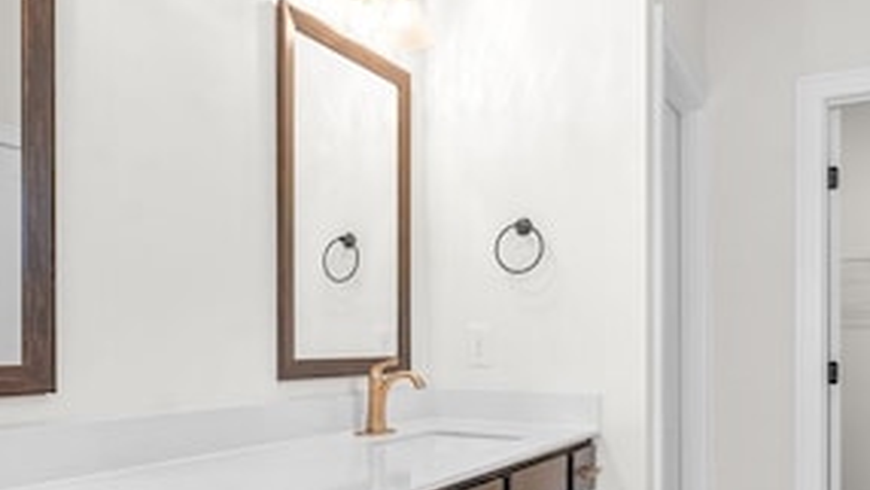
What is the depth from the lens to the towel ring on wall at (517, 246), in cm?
244.0
